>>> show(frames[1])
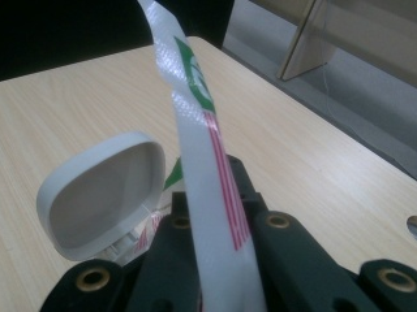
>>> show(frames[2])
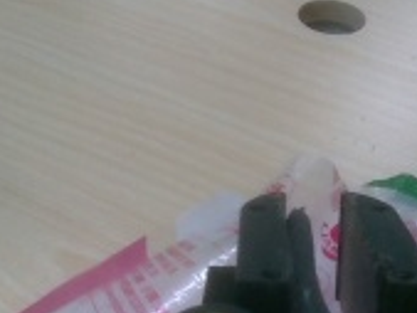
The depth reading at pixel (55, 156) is 30 centimeters.
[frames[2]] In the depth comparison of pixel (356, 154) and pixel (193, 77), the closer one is pixel (356, 154).
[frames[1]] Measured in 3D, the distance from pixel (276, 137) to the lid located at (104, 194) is 35 centimeters.
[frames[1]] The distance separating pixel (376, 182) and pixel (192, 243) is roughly 43 centimeters.
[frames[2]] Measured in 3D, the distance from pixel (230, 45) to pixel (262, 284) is 32 centimeters.
